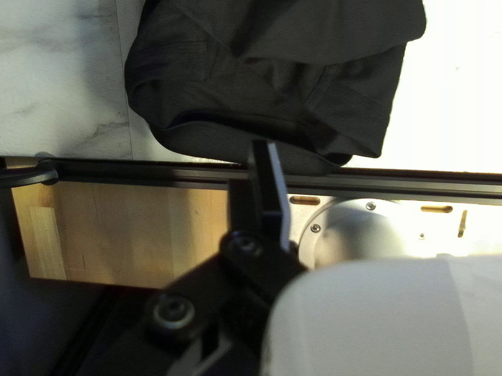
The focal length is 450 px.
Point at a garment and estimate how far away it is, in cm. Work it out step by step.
Position in the image: (280, 22)
Endpoints: (131, 49), (404, 49)
Size in pixels = 404 - 131 = 273 px
Real size ≈ 21.1 cm
Distance = focal length · real size / size in pixels = 450 · 21.1 / 273 = 34.8 cm
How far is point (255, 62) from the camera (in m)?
0.372
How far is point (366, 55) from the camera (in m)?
0.347
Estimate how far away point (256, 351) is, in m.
0.103
